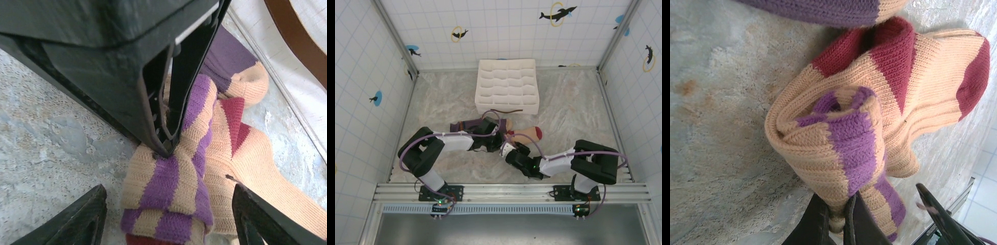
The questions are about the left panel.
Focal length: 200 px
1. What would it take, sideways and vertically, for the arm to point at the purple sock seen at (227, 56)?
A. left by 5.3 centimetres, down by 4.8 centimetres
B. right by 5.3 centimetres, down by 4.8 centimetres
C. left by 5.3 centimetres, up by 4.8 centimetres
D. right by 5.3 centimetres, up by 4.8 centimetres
D
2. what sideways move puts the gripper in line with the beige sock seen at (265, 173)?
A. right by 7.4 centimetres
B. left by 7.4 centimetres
A
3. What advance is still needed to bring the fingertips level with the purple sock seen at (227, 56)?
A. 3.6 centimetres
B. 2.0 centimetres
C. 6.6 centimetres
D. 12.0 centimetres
D
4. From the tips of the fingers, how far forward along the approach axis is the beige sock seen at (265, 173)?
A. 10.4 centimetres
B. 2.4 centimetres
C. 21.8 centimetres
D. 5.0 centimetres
D
